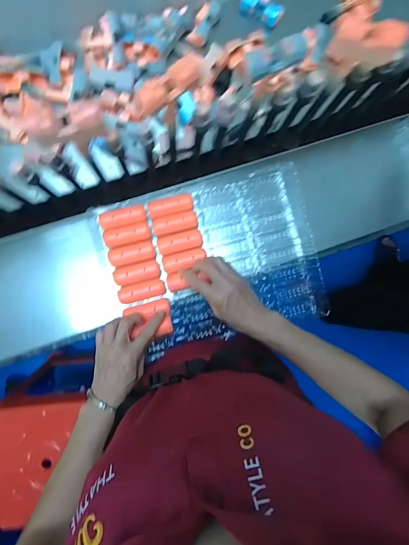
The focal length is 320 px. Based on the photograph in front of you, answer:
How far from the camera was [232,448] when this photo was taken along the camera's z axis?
0.235 m

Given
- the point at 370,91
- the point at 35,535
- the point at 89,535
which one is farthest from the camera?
the point at 370,91

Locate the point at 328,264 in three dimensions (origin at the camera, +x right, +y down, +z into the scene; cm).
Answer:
(61.1, -3.8, 159.5)

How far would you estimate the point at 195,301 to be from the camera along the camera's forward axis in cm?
54.1

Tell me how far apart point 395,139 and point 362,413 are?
0.520 metres

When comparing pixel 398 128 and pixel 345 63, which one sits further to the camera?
pixel 398 128

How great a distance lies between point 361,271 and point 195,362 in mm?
1325

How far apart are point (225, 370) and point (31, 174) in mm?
344

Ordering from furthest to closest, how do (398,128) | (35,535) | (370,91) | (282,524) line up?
(398,128) → (370,91) → (35,535) → (282,524)

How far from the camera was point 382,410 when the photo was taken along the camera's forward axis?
401 mm

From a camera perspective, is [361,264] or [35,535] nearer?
[35,535]

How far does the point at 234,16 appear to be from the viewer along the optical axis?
61.8 centimetres

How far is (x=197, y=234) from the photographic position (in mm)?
540

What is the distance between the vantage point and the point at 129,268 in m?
0.523

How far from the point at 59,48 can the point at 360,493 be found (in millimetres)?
716

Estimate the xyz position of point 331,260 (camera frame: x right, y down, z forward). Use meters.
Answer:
(0.620, -0.057, 1.583)

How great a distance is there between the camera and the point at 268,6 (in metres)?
0.583

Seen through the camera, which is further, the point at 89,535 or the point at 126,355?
the point at 126,355

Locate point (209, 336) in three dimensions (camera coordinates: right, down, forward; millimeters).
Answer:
(9, 108, 540)

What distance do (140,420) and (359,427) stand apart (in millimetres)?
295

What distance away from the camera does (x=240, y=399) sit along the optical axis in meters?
0.326

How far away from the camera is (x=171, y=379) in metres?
0.413

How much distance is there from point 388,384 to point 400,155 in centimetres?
45.8
